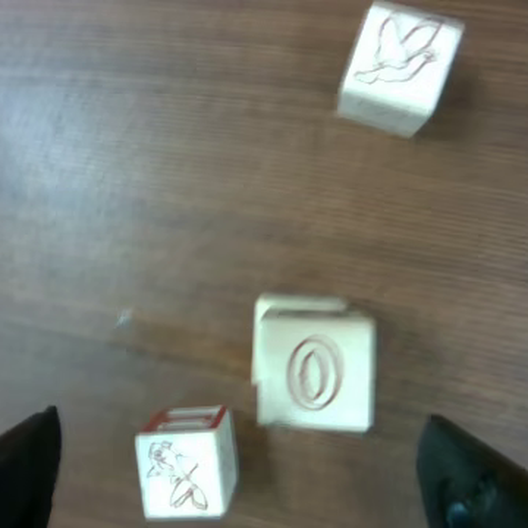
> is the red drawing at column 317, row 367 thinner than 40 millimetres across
Yes.
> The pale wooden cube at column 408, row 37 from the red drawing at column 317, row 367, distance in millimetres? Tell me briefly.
109 millimetres or so.
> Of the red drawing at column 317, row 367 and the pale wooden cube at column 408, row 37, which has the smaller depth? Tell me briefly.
The red drawing.
